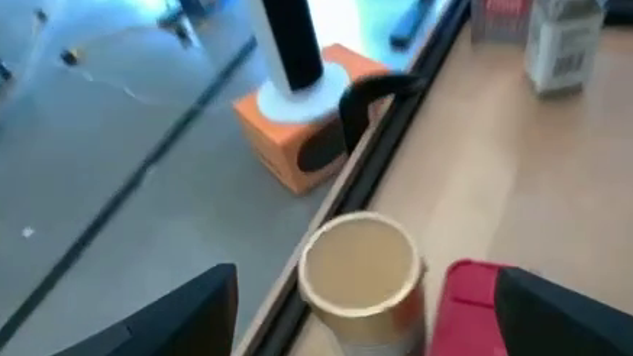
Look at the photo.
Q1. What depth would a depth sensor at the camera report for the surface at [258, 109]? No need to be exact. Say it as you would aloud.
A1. One hundred forty-nine centimetres.

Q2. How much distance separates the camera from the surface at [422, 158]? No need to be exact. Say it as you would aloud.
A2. Forty centimetres.

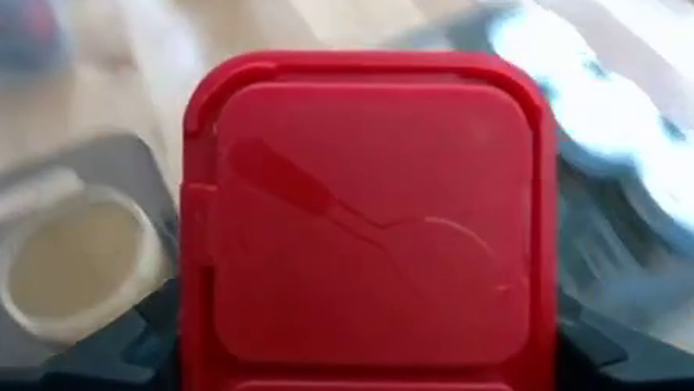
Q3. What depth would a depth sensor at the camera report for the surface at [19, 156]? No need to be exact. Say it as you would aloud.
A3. Thirty-four centimetres.

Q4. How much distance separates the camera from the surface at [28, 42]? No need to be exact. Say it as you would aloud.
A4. Thirty-five centimetres.

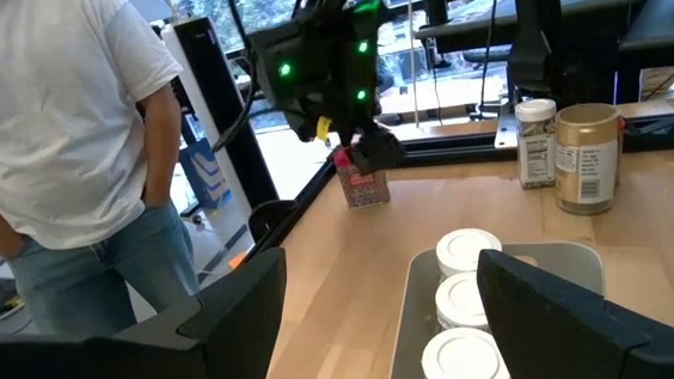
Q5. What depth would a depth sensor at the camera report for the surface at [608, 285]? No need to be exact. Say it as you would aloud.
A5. Thirty-five centimetres.

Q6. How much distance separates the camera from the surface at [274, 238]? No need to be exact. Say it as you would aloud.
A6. Fifty-five centimetres.

